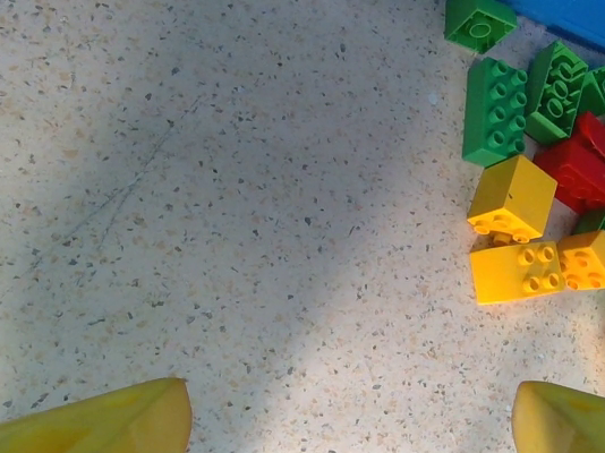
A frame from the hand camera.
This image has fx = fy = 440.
Drag the yellow brick @ 514,194 horizontally toward the nearest side edge of the frame. Which of its sides is at the front, left or right?
=> right
If this photo were printed mirror-reversed across a two-page spread, which page would the green brick @ 478,20 be on, left or right?
=> left
If you covered the left half of this photo with your hand, would most of the yellow brick @ 514,194 still be visible?
=> yes
